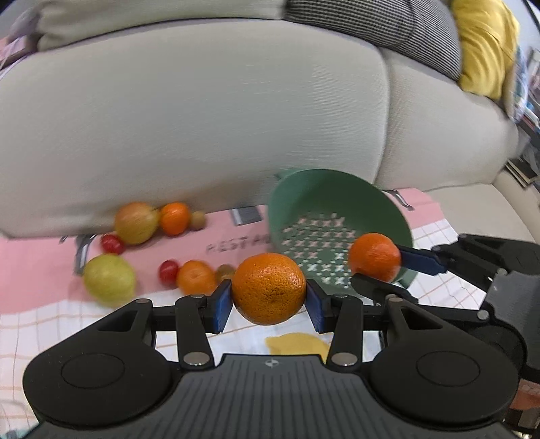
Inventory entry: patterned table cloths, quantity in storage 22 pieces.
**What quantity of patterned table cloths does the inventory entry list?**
22 pieces

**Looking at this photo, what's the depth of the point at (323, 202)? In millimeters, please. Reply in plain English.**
The point at (323, 202) has a depth from the camera of 366 mm.

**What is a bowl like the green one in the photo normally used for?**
It is normally used for holding or serving food.

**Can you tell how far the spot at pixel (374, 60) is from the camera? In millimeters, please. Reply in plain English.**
Measured from the camera, the spot at pixel (374, 60) is 321 mm away.

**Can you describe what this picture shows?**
A black gripper holds an orange fruit above a patterned cloth, with other fruits and a green bowl nearby and a light-coloured sofa behind.

